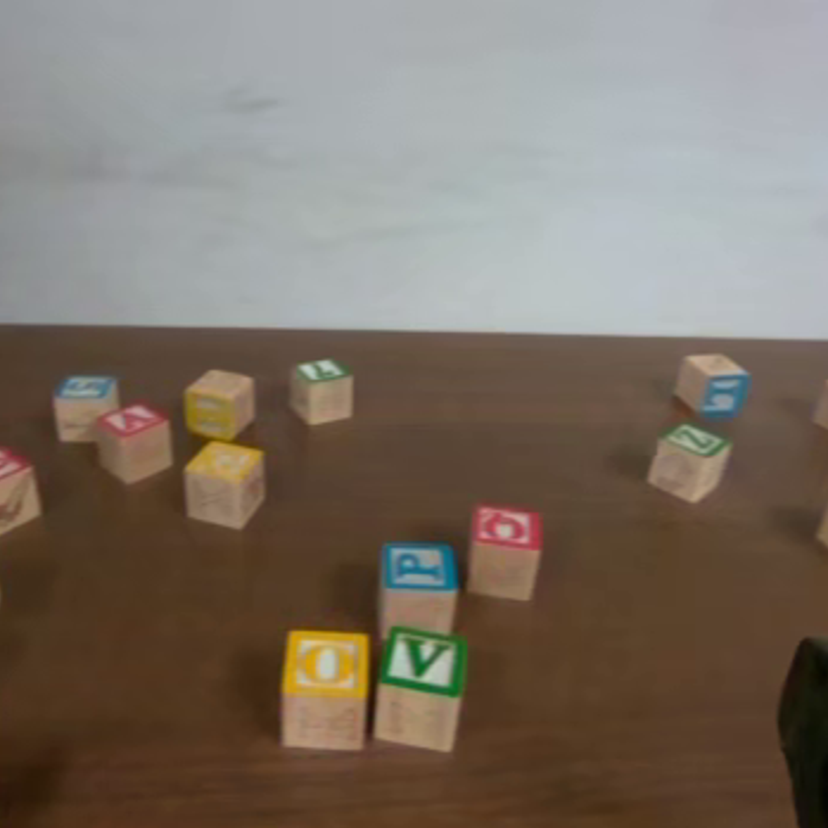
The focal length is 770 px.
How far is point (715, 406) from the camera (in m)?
0.52
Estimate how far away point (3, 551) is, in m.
0.38
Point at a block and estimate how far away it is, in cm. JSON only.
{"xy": [323, 689], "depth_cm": 27.3}
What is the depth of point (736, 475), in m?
0.46
